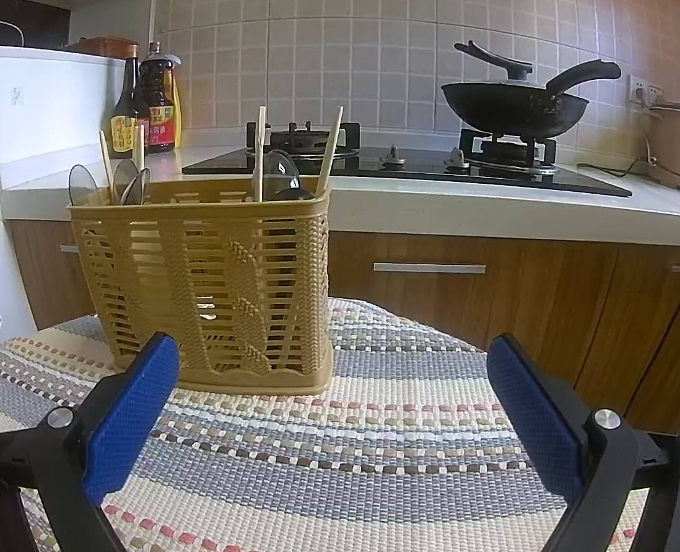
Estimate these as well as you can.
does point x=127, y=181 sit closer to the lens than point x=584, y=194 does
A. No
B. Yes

B

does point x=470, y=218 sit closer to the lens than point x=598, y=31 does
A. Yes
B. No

A

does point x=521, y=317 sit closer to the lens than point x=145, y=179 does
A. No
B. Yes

A

